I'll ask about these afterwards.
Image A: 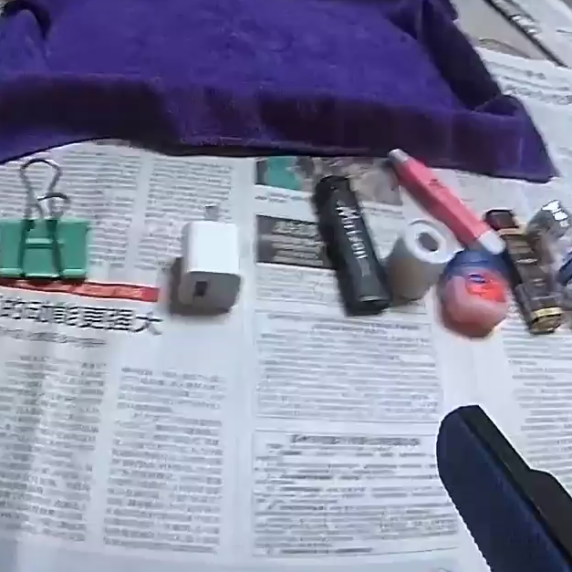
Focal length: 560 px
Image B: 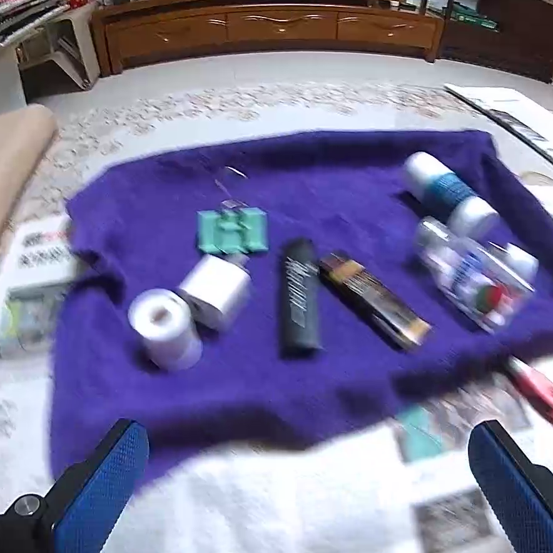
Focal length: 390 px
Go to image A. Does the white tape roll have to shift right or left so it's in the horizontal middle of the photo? left
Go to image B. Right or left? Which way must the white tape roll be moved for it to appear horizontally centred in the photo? right
